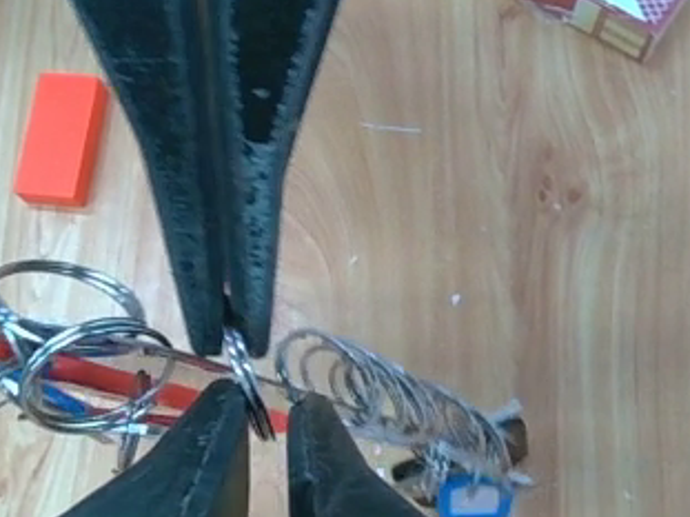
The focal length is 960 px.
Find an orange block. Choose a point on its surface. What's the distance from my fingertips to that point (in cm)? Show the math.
Where the fingertips would meet: at (267, 409), depth ≈ 14.9 cm
Orange block: at (69, 94), depth ≈ 36.8 cm
Ahead = object depth - fingertip depth = 36.8 - 14.9 = 21.9 cm
Right of the fingertips ≈ -8.5 cm
Down from the fingertips ≈ -9.5 cm
Total distance = sqrt(ahead^2 + right^2 + down^2) = sqrt(21.9^2 + (-8.5)^2 + (-9.5)^2) = 25.3 cm
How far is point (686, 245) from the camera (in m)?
0.342
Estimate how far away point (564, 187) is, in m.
0.352
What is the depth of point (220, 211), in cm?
12.6
